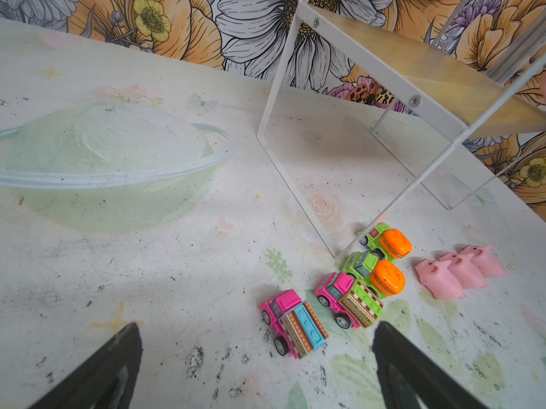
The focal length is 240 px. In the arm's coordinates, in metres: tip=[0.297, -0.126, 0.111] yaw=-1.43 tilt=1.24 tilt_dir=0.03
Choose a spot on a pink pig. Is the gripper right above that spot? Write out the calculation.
Pink pig: at (483, 259)
Where the gripper would land: (214, 383)
Gap right in the picture: about 0.336 m
Gap up in the picture: about 0.133 m
Picture right, in the arm's axes = (cos(yaw), sin(yaw)) = (cos(-1.43), sin(-1.43)) = (0.140, -0.990)
Picture up, in the arm's axes = (-sin(yaw), cos(yaw)) = (0.990, 0.140)
Move = gap right * picture right + gap up * picture up = 0.336 * (0.140, -0.990) + 0.133 * (0.990, 0.140) = (0.179, -0.314) m
New position = tip + move = (0.297, -0.126) + (0.179, -0.314) = (0.476, -0.440) m
Length of the move = sqrt(0.179^2 + (-0.314)^2) = 0.361 m
Lined up (within 0.02 m)? 0.361 >= 0.02, so no
